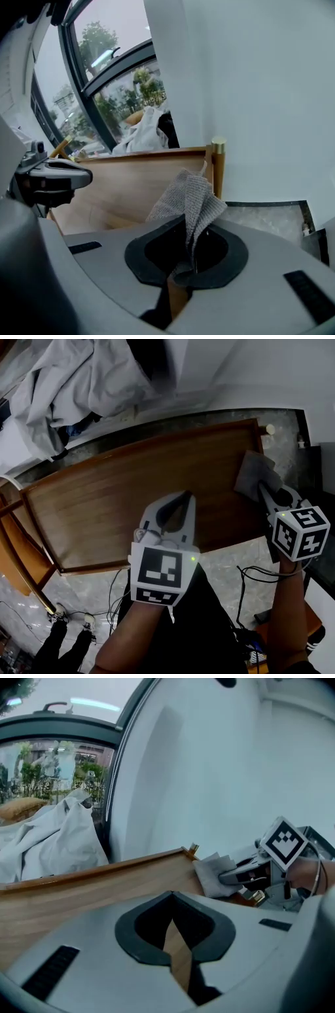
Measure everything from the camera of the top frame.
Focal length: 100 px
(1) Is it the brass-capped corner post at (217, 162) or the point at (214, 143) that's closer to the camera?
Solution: Closer: the point at (214, 143)
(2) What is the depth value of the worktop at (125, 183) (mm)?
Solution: Approximately 218mm.
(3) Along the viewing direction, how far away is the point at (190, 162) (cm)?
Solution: Somewhere near 18.6cm.
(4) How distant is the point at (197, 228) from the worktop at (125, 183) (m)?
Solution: They're about 0.188m apart.
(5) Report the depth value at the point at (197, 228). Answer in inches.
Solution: 2.8in from the camera.
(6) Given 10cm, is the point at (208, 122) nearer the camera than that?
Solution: no
